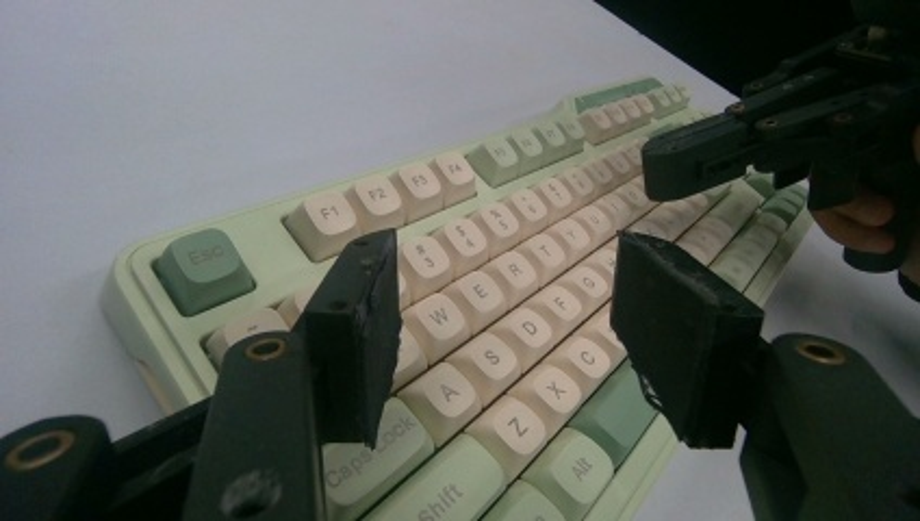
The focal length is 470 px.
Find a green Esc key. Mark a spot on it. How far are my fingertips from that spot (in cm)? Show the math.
Where the fingertips would meet: pixel (501, 269), depth ≈ 11.2 cm
Green Esc key: pixel (202, 270), depth ≈ 11.8 cm
Ahead = object depth - fingertip depth = 11.8 - 11.2 = 0.6 cm
Right of the fingertips ≈ -7.4 cm
Down from the fingertips ≈ 0.0 cm
Distance = √(ahead² + right² + down²) = √(0.6² + (-7.4)² + 0.0²) = 7.4 cm
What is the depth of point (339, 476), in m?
0.10
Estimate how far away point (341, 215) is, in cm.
14.6
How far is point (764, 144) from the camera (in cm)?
18.3
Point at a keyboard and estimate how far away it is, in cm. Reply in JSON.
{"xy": [526, 437], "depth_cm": 12.5}
